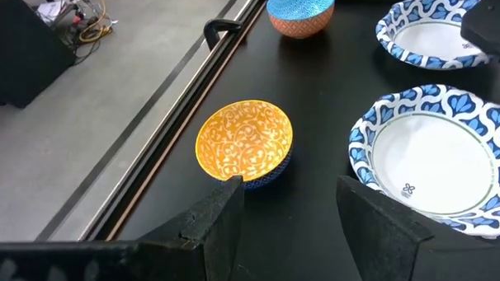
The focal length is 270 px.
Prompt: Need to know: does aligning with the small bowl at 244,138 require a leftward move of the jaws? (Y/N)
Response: Y.

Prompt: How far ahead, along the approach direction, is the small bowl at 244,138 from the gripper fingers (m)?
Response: Approx. 0.258 m.

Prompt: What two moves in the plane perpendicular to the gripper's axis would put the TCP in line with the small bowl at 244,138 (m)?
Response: 0.042 m left and 0.070 m down.

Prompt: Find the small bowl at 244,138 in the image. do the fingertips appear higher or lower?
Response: Lower.

